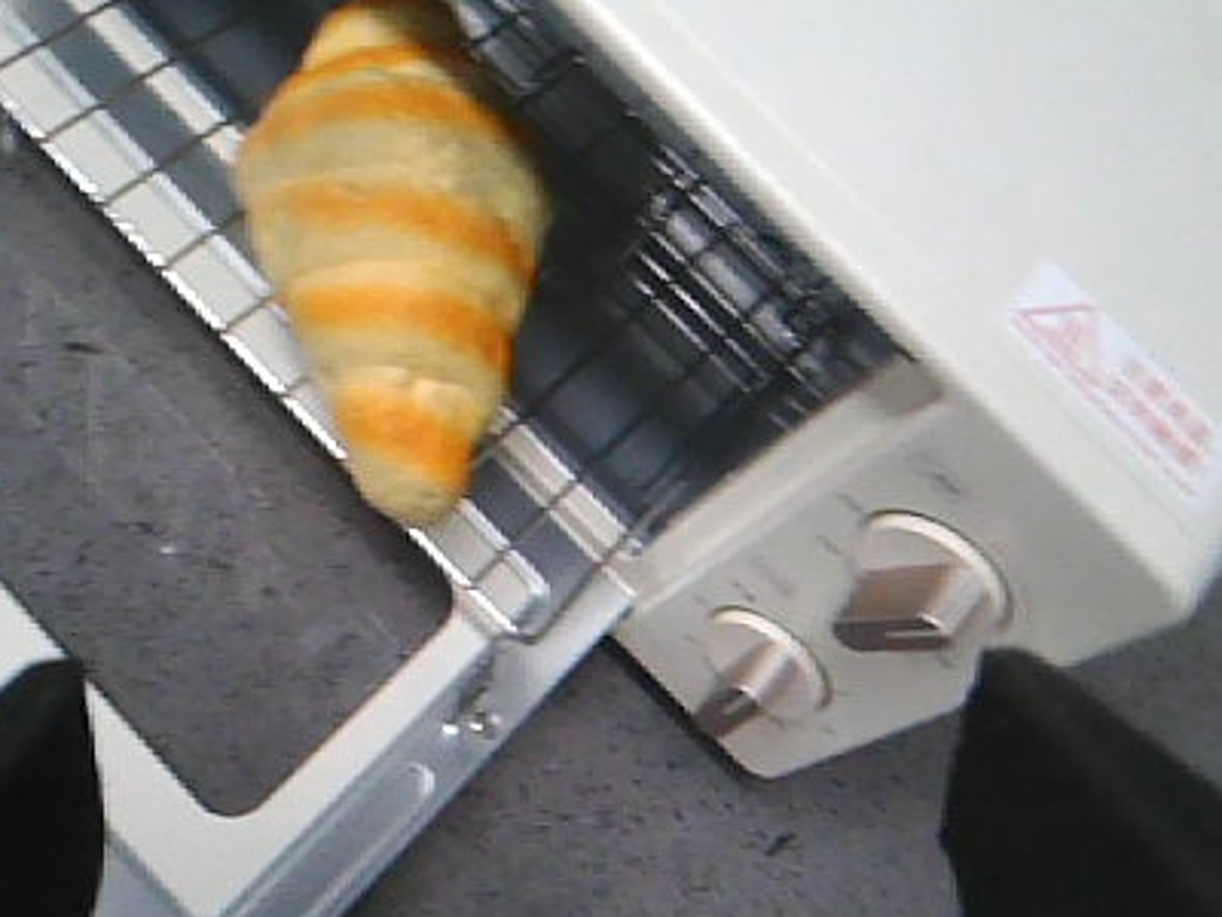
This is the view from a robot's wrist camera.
<question>If you measured the bread @ (392,191) with a tape, what would you get along its longest side? In mm, please. Leave out the unit.</question>
<answer>115</answer>
<question>Any idea how wide the bread @ (392,191) is? In mm, please. Leave out the unit.</question>
<answer>71</answer>
